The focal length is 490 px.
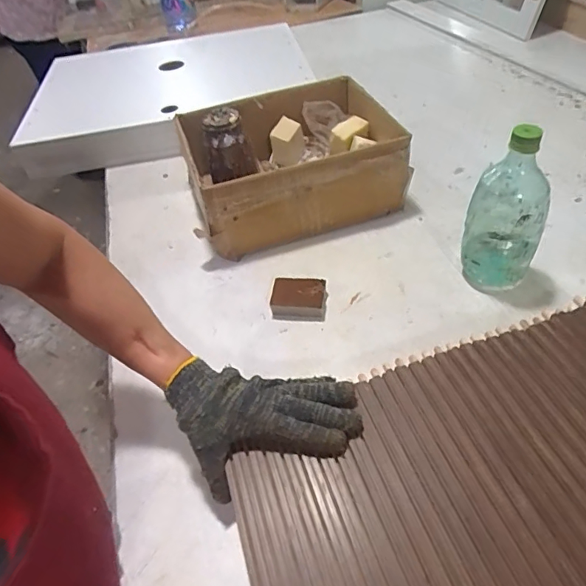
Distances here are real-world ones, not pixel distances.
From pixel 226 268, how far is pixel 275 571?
434 mm

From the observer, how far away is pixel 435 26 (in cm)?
144.8

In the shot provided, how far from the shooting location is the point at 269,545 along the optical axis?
40.6 centimetres

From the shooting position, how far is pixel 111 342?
48.1 centimetres

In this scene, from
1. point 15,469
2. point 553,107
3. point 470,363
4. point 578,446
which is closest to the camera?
point 15,469

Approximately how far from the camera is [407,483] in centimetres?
42.8

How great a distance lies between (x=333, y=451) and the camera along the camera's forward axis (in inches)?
17.42

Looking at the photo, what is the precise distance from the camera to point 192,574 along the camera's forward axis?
43.9cm

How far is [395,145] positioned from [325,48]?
1073 millimetres

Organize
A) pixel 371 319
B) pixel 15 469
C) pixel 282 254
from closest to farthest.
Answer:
pixel 15 469 → pixel 371 319 → pixel 282 254

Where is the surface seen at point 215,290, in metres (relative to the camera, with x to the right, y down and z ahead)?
(-0.113, -0.004, 0.709)

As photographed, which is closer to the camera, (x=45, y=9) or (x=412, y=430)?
(x=412, y=430)

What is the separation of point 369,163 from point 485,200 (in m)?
0.175

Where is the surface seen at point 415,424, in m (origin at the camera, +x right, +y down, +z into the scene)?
(0.117, 0.125, 0.463)

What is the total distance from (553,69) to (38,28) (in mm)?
2252

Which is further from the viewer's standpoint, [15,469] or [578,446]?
[578,446]

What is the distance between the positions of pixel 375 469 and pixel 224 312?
31.3 cm

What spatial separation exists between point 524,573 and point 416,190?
63.1 centimetres

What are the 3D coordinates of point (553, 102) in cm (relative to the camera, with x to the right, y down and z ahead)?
(54.4, -39.8, 101.8)

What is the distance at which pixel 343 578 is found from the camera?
15.04 inches

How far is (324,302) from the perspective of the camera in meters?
0.645

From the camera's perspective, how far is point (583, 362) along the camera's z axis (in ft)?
1.604

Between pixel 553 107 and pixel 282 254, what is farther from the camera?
pixel 553 107
